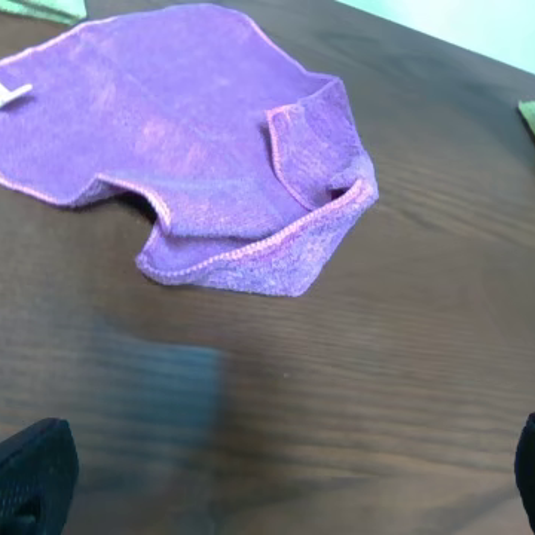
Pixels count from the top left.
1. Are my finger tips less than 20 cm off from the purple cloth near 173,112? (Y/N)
N
